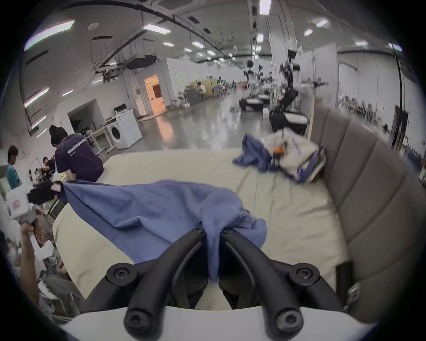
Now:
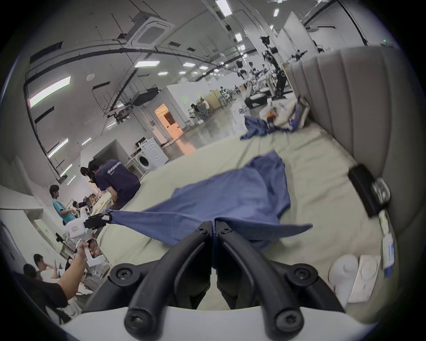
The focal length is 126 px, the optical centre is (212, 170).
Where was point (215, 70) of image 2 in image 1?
[220, 59]
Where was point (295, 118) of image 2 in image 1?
[306, 169]
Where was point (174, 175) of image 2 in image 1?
[142, 180]
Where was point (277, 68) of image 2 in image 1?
[289, 85]
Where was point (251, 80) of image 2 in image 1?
[255, 83]
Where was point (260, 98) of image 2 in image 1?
[257, 104]
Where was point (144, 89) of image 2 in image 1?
[143, 54]
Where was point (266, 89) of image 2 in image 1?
[264, 96]
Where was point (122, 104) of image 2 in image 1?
[114, 63]
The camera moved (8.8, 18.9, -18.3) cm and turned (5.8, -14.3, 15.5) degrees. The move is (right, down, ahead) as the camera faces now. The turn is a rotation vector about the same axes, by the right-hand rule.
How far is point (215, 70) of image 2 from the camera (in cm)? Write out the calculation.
Same point in image 1: (220, 59)
Lens distortion: too large to triangulate
Estimated depth: about 586.8 cm
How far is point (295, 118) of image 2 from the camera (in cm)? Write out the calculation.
Same point in image 1: (306, 169)
Lens distortion: too large to triangulate
Estimated depth: about 55.5 cm
